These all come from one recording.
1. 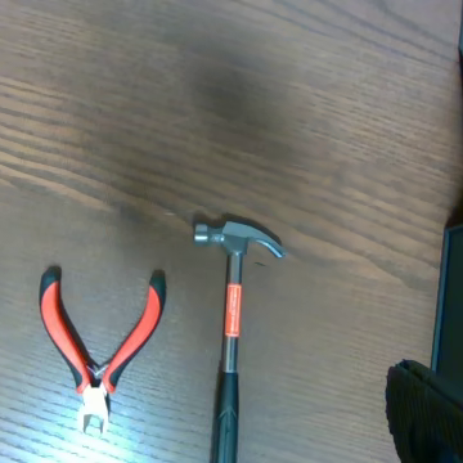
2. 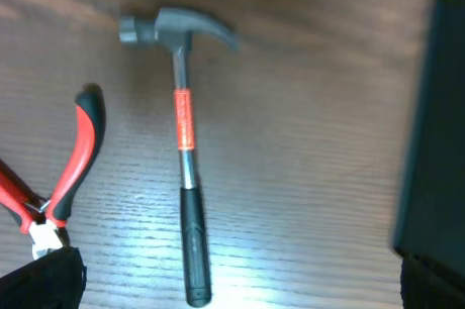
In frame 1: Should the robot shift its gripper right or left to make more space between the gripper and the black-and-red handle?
right
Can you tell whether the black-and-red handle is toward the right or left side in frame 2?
left
